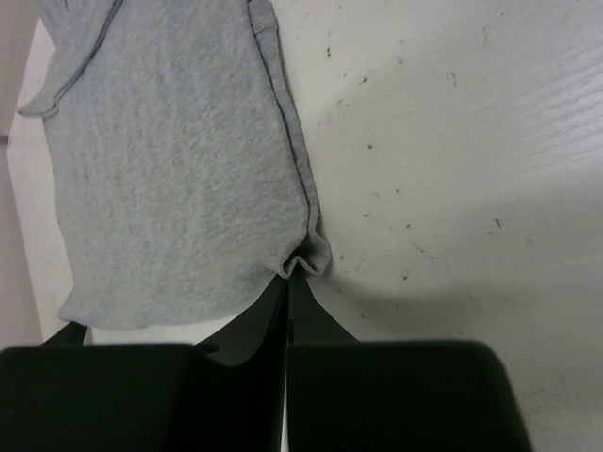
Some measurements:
Query: I need the depth offset of the point at column 89, row 21 relative to the point at column 282, row 224, please.
[A] 116 mm
[B] 60 mm
Result: A
Query: depth from camera for the point at column 315, row 236
[A] 607 mm
[B] 150 mm
[C] 302 mm
[D] 74 mm
Result: B
Query: Please tell me the depth of the point at column 388, row 245 as seen from the camera.
[A] 226 mm
[B] 130 mm
Result: B
